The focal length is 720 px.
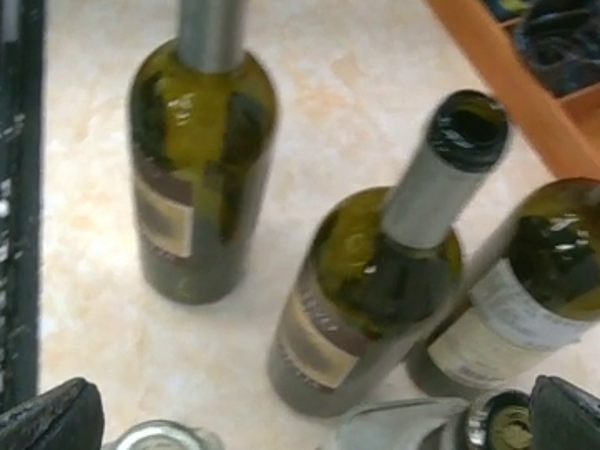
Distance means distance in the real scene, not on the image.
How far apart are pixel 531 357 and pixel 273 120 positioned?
19.3cm

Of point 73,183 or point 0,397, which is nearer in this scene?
point 0,397

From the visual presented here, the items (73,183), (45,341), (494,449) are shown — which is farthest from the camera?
(73,183)

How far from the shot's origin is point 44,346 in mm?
475

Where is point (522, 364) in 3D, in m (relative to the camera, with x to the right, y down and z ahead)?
(0.130, 0.081, 0.407)

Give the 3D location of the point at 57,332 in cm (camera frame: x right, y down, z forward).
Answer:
(-16.0, 7.2, 48.0)

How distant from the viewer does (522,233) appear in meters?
0.350

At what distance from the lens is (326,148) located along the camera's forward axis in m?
0.585

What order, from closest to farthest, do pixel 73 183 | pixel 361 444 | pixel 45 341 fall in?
pixel 361 444 < pixel 45 341 < pixel 73 183

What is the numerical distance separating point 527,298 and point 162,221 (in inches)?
7.81

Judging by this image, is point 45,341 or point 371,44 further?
point 371,44

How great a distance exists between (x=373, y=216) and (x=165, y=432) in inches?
5.50

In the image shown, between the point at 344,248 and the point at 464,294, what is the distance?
11.9 centimetres

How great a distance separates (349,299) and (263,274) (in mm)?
210

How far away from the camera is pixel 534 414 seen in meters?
0.144

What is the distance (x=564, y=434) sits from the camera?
0.123m

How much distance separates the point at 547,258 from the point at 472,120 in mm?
119

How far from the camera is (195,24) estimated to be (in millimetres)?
297

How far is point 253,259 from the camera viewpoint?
529 millimetres

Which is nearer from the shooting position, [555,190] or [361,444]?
[361,444]

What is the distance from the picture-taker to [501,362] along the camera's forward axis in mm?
407

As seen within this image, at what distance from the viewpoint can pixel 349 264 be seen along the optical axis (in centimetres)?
31.6

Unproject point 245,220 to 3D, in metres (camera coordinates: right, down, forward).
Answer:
(-0.030, -0.002, 0.409)
